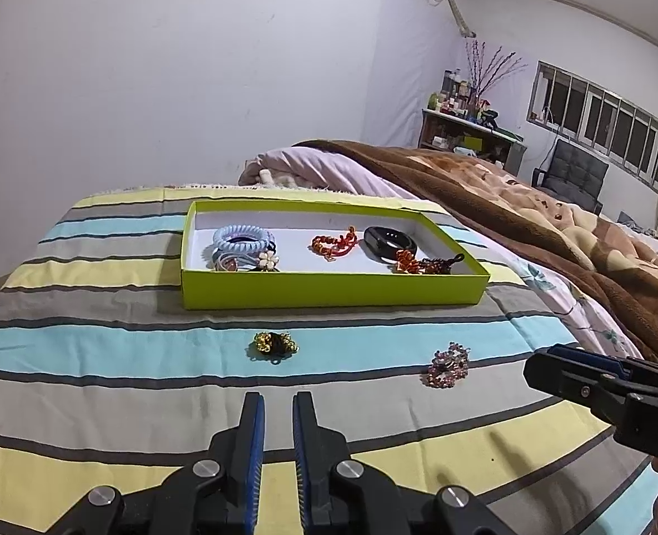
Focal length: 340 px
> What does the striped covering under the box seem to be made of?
Woven fabric.
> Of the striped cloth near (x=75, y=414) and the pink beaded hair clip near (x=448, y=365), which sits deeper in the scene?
The pink beaded hair clip.
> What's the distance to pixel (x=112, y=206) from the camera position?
38.8 cm.
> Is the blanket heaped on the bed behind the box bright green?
No, it's mostly brown.
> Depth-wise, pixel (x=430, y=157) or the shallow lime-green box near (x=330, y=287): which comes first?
The shallow lime-green box near (x=330, y=287).
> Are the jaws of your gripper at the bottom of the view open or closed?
Open, with a gap between them.
